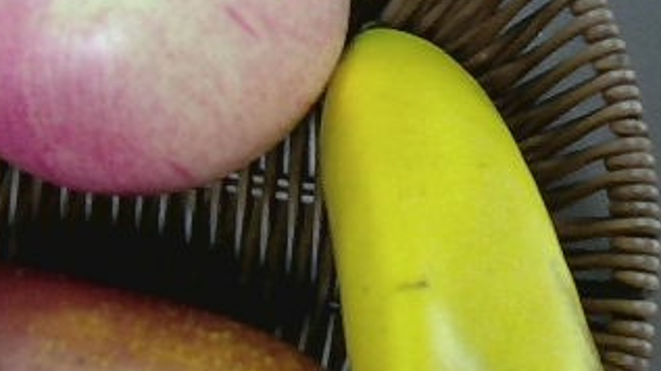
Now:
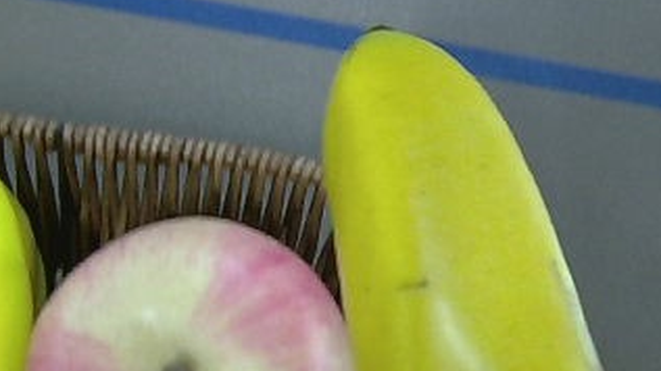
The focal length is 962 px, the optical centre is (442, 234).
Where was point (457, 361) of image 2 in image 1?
moved
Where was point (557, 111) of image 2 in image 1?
out of view
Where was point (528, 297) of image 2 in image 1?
moved
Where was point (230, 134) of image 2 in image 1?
out of view
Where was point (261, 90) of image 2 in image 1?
out of view
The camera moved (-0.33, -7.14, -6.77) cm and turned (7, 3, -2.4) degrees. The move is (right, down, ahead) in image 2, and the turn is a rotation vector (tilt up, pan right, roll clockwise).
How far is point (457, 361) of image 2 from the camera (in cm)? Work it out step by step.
In image 1: it moved, so can't triangulate
Estimated depth ≈ 14.3 cm
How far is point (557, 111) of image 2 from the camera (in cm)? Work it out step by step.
In image 1: out of view, so can't triangulate
Estimated depth ≈ 33.6 cm
